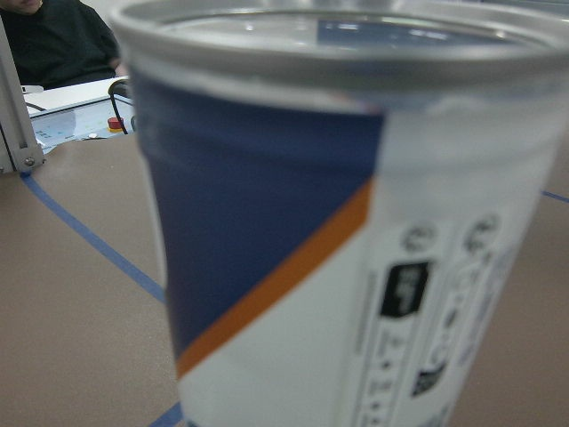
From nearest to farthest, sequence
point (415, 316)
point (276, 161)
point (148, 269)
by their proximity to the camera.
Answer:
point (276, 161)
point (415, 316)
point (148, 269)

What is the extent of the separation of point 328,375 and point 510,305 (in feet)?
0.79

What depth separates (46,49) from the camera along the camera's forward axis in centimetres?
136.7

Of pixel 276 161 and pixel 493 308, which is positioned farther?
pixel 493 308

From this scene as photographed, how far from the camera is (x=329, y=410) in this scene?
13.8 cm

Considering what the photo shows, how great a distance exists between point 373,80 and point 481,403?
0.21m

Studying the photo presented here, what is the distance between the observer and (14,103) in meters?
0.44

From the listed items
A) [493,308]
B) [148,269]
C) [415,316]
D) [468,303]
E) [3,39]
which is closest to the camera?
[415,316]

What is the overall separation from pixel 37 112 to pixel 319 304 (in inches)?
37.65

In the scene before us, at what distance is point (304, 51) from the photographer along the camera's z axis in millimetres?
135

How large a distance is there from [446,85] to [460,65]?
0.01 m

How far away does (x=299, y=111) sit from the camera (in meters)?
0.12

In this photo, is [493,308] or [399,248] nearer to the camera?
[399,248]

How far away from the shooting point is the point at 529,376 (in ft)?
0.85

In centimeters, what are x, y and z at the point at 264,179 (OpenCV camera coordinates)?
(-0.6, -1.1, 12.1)

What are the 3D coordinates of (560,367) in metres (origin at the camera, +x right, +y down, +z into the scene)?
(0.179, 0.099, 0.266)

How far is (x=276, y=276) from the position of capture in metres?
0.12

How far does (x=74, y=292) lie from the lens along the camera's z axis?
31.3 cm

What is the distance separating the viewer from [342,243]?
125mm

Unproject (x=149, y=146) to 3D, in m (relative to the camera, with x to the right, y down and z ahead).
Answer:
(-0.051, -0.026, 0.156)

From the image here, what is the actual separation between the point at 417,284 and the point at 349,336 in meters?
0.03

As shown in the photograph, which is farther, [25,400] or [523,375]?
[523,375]

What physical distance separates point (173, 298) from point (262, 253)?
56mm
